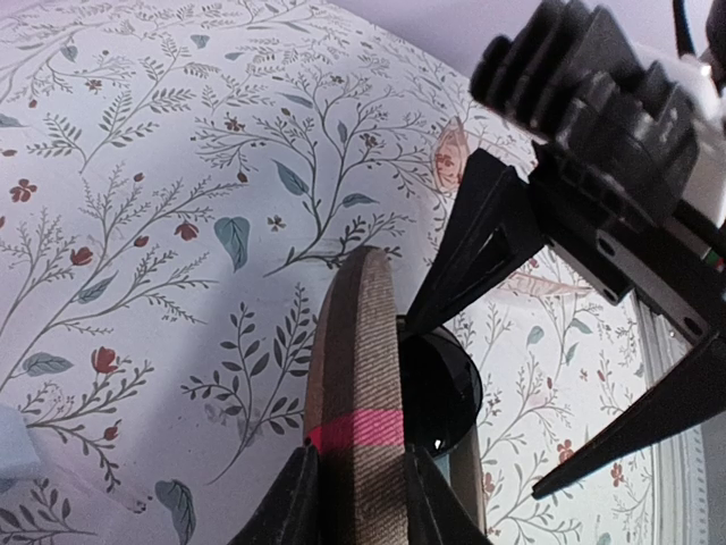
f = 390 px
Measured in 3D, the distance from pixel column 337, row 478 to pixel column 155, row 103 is 25 cm.
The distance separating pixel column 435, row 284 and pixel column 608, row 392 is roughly 21 cm.
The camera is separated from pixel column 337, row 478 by 8 cm.
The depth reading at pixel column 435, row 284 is 15 cm.
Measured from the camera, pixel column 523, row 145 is 43 cm away.
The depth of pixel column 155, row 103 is 22 cm.
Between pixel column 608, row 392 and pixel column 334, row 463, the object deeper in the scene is pixel column 608, row 392.
